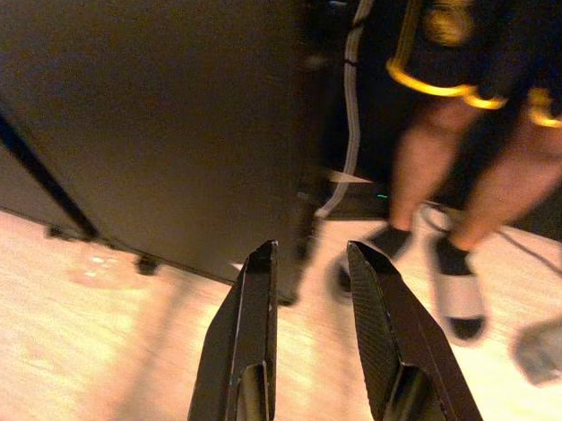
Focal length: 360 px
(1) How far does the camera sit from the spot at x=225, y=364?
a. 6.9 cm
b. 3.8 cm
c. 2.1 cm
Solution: a
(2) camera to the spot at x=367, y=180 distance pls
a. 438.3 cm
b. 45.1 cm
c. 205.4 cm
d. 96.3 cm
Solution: d
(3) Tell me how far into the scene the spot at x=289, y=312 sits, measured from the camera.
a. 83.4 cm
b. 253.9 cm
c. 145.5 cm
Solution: a
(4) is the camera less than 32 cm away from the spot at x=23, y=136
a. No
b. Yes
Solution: a
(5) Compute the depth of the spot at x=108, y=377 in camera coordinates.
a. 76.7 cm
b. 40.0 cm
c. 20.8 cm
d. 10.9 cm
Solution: a
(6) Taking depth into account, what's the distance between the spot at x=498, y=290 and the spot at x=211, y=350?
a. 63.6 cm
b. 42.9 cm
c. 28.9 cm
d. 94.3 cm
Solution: d
